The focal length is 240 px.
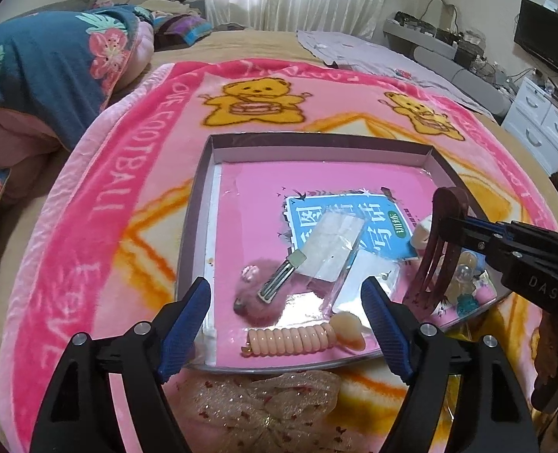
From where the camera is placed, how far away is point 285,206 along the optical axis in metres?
0.23

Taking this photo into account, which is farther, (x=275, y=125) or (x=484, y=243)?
(x=275, y=125)

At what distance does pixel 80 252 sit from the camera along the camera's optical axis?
0.18 metres

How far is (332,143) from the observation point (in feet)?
0.88

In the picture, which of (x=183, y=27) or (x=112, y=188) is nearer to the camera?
(x=112, y=188)

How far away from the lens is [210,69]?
437mm

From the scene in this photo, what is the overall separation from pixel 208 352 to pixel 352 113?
0.41 meters

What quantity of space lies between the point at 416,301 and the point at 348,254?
0.236 feet

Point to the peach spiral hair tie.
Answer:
[291,339]

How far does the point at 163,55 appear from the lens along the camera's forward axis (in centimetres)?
70.6

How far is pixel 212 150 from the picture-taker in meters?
0.25

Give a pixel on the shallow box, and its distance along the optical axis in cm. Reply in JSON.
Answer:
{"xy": [323, 142], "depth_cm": 26.7}

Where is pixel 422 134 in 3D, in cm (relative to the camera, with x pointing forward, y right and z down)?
(36.8, 27.2, -17.3)

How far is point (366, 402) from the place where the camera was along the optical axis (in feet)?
0.41

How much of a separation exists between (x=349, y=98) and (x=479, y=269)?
0.40m

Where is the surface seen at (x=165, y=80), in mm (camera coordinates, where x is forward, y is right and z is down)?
(407, -251, -318)

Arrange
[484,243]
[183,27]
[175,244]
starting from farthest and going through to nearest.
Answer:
[183,27]
[175,244]
[484,243]

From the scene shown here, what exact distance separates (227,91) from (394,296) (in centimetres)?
43.9

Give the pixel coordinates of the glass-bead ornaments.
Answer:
(464, 275)

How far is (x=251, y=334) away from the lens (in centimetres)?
14.8
